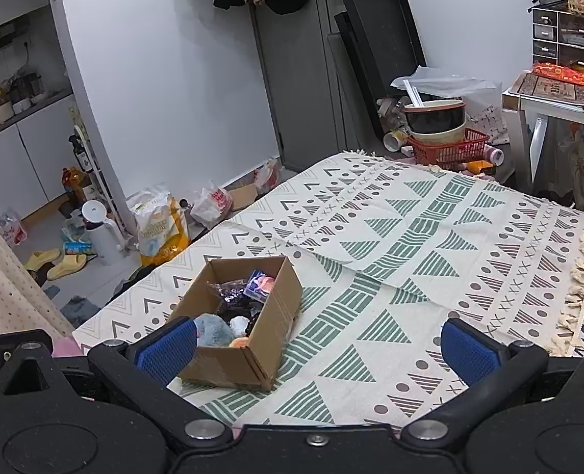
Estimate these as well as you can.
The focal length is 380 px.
From the look of it, the point at (53, 105) is 211 cm from the camera.
The direct distance between the point at (126, 286) and the point at (108, 331) works out to 70 cm.
As the crow flies, the point at (384, 296) to the point at (486, 168) is 50 cm.
The point at (126, 286) is more remote from the camera than the point at (486, 168) by 47 cm.
